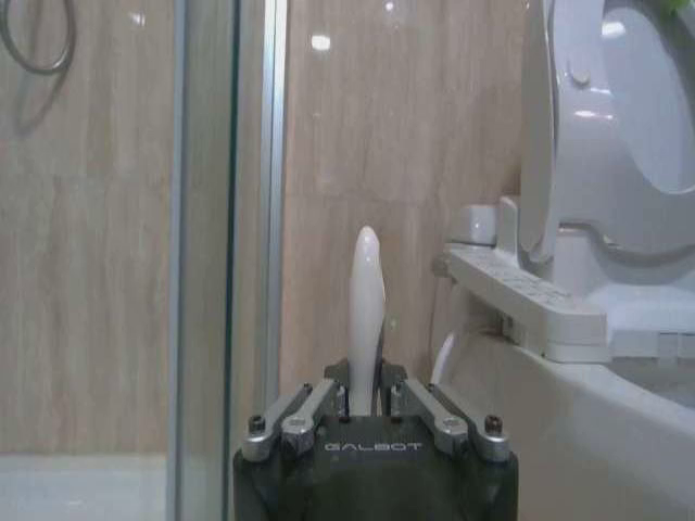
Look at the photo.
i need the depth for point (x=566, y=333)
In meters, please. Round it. 0.34 m
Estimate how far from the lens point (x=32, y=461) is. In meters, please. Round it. 0.76 m
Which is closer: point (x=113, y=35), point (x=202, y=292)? Point (x=202, y=292)
